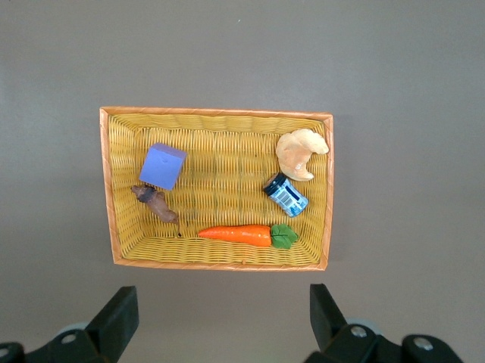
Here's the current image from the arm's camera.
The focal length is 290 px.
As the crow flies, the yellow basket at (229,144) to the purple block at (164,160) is 12.9 cm.
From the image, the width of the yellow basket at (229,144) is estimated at 39.7 cm.
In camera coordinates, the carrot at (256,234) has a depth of 56.1 cm.
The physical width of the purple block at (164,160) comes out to 6.2 cm.
